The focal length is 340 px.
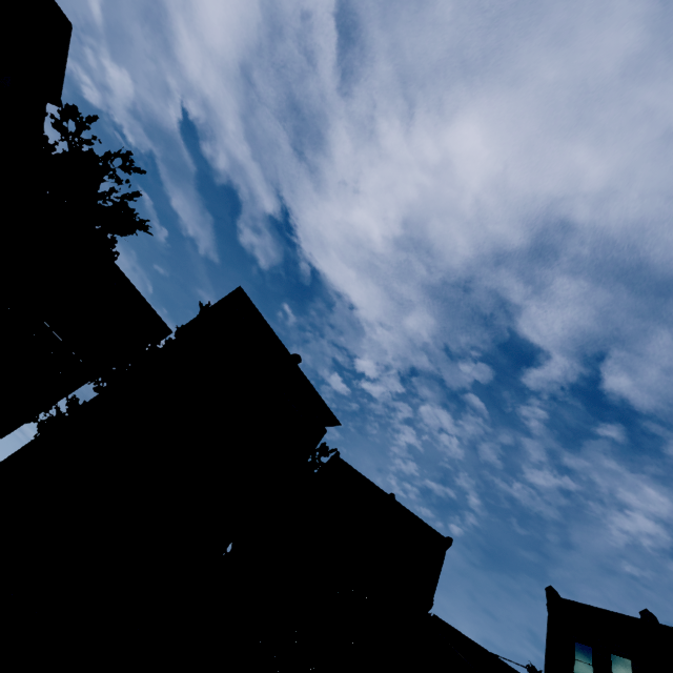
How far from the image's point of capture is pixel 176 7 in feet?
254

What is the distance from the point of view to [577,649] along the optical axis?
2070cm

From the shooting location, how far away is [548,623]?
22.2 m

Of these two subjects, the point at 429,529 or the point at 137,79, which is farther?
the point at 137,79

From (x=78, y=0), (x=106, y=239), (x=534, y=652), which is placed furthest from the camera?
(x=534, y=652)

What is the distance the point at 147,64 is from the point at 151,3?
39.4 ft

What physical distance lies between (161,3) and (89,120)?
100027 millimetres

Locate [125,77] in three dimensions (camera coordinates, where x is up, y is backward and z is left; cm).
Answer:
(5907, -7669, 4805)

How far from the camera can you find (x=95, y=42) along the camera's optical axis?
238ft

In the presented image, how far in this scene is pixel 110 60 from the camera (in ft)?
246

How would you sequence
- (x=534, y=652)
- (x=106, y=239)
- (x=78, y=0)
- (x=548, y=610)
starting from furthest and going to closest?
(x=534, y=652), (x=78, y=0), (x=548, y=610), (x=106, y=239)

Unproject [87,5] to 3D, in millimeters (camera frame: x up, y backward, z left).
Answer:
(69165, -70375, 52012)

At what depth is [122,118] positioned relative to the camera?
3059 inches

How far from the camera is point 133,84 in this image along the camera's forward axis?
255 ft

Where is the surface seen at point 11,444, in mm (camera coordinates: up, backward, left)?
(-20500, -64000, 61900)

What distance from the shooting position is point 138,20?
75.2m

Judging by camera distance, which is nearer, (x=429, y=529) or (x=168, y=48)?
(x=429, y=529)

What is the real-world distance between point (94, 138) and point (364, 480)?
24.2 meters

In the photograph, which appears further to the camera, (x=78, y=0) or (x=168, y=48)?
(x=168, y=48)

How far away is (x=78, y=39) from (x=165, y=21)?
19179 mm

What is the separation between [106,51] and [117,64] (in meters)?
2.68

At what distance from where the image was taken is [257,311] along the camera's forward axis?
21.5m

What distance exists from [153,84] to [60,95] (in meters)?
80.4
